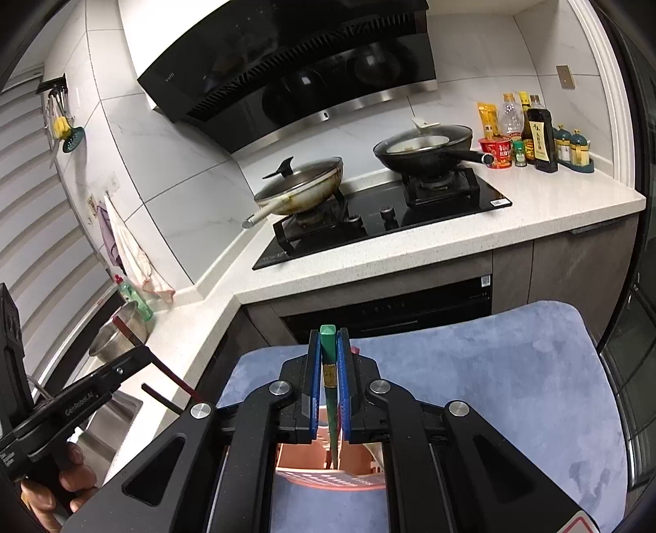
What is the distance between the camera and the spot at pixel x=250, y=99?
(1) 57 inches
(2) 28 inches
2
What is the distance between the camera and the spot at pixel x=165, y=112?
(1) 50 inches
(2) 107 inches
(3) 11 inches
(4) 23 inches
4
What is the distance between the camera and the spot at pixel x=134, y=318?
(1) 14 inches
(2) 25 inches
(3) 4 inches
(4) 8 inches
2
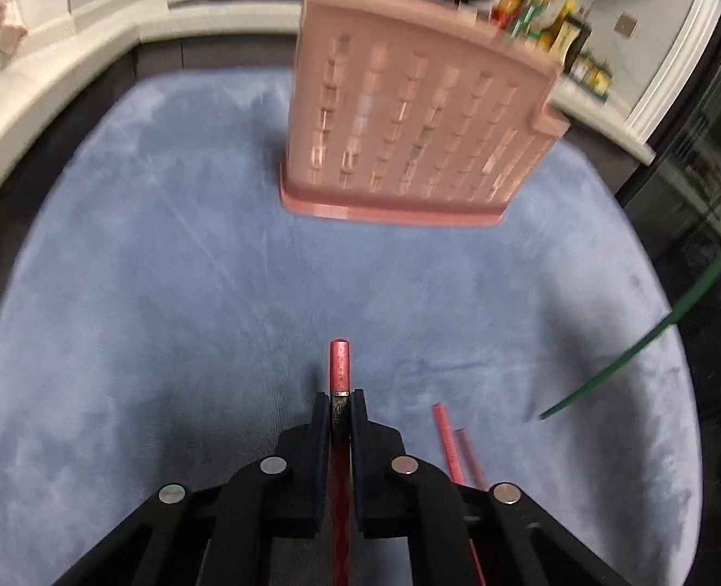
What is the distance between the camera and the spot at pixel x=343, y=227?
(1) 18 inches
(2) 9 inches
2
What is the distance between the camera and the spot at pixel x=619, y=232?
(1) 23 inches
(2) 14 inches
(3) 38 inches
2
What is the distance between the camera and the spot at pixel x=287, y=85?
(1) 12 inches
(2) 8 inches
1
